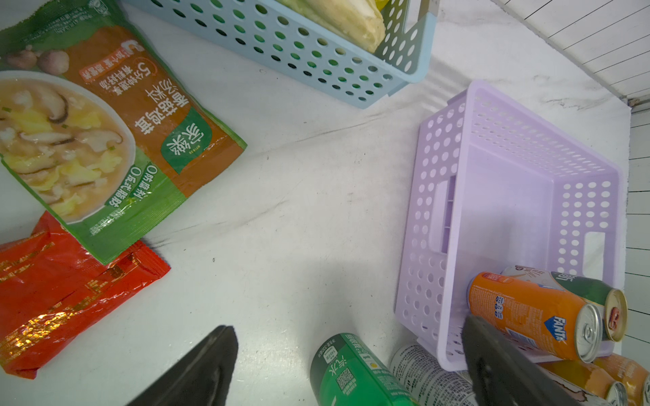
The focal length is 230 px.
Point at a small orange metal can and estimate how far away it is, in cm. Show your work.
Pixel: (547, 317)
Endpoints: (523, 342), (546, 287)
Apparent size = √((546 - 523)² + (342 - 287)²) = 60 px
Actual size ≈ 6.1 cm
Depth = focal length × actual size / apparent size = 230 × 6.1 / 60 = 23.4 cm
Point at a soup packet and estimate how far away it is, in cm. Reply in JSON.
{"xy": [111, 144], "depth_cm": 16.1}
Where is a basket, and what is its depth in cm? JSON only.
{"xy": [258, 28], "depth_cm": 16.9}
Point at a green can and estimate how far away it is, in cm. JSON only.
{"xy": [350, 378], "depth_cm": 18.3}
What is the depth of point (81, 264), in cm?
15.5
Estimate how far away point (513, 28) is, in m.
0.37
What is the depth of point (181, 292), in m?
0.19
